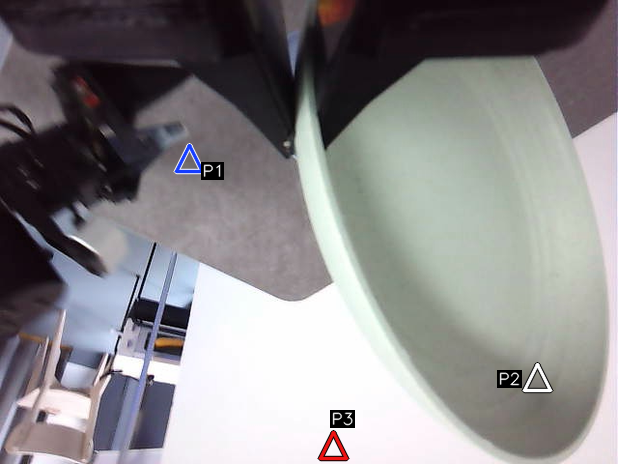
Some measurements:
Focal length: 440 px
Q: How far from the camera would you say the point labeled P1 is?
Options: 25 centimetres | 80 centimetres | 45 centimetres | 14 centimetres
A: 80 centimetres
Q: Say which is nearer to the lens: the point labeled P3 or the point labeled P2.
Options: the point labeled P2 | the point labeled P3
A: the point labeled P2
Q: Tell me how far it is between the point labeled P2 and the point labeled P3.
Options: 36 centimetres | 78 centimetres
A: 78 centimetres
